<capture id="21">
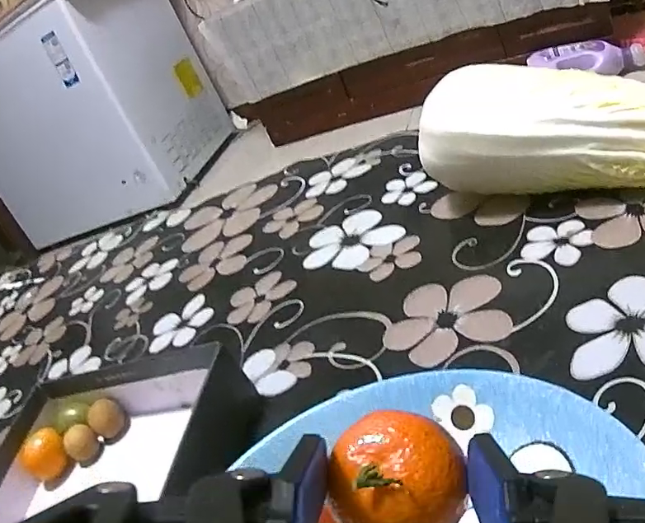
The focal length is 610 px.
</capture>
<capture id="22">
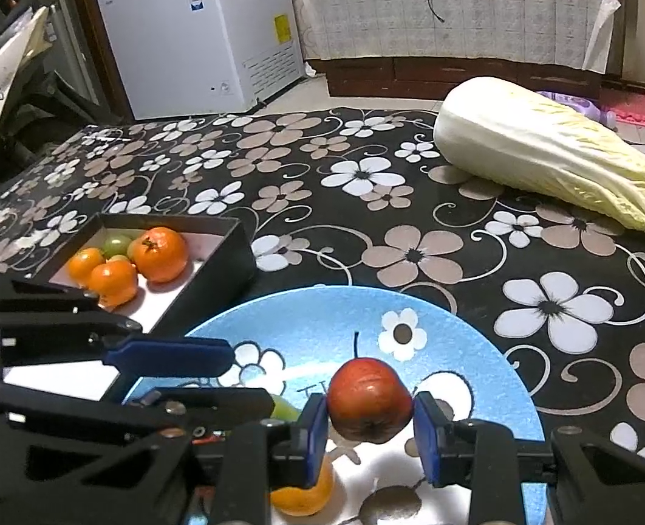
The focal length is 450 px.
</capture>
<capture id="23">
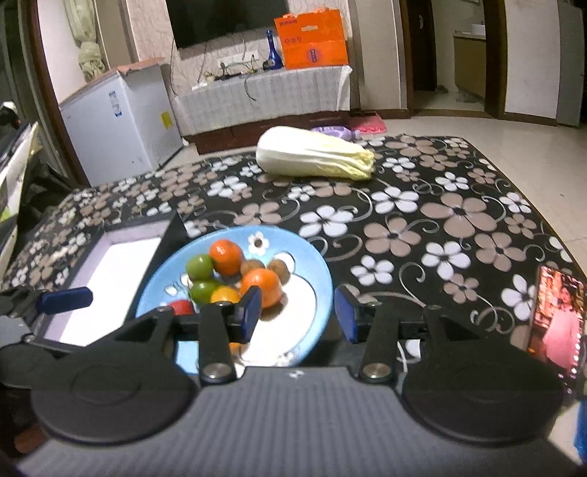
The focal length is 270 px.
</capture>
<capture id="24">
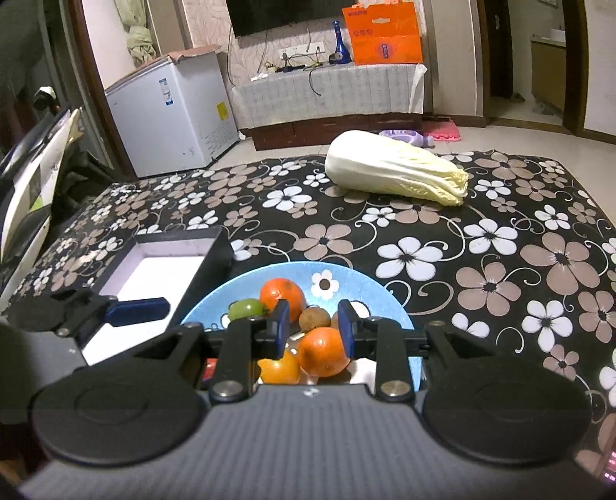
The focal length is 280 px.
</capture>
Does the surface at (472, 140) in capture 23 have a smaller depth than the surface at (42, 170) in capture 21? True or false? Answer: True
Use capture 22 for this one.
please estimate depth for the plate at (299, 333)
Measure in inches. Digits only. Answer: 10
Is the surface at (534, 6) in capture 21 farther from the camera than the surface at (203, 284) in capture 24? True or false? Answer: True
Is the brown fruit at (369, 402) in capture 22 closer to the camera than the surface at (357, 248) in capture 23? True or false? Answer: True
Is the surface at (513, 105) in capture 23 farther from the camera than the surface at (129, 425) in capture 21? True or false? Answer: True
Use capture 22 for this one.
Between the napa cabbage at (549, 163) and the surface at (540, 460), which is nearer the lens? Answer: surface at (540, 460)
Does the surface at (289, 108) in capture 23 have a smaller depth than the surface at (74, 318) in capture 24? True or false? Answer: False
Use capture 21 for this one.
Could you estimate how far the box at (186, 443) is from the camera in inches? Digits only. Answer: 11
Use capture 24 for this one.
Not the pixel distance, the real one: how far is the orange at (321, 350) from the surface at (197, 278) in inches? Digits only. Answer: 6
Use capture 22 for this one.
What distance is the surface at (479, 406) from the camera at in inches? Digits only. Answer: 7
